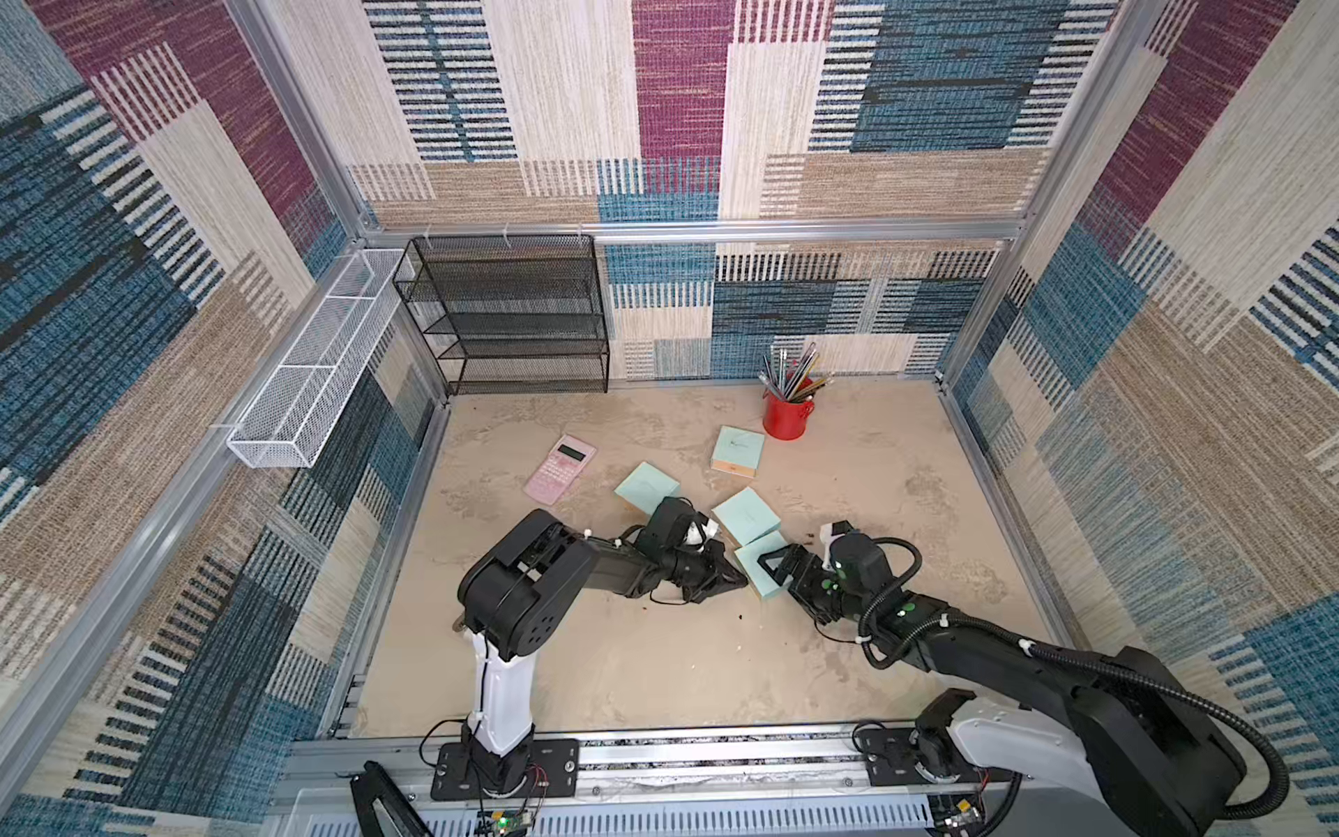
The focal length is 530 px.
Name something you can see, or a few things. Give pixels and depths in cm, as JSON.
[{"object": "pencils bundle in cup", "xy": [789, 379], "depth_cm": 108.5}, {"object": "black wire shelf rack", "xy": [508, 296], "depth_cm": 108.5}, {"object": "pink calculator", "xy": [551, 478], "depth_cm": 104.9}, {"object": "red pencil cup", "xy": [782, 420], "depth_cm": 110.9}, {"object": "back mint jewelry box", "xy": [735, 451], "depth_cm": 106.4}]
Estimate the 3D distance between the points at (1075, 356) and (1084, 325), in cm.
5.1
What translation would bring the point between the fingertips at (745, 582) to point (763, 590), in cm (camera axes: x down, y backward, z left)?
0.5, 3.1, -2.6
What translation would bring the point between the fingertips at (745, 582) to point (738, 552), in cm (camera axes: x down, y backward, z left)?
-4.8, -1.2, 1.1
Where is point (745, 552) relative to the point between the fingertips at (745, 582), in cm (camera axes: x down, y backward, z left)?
-4.9, -1.4, -0.2
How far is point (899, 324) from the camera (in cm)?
116.8
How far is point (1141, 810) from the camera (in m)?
0.425
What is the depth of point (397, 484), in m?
1.077
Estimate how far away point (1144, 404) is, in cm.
74.2
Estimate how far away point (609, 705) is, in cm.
80.5
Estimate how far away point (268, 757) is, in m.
0.731
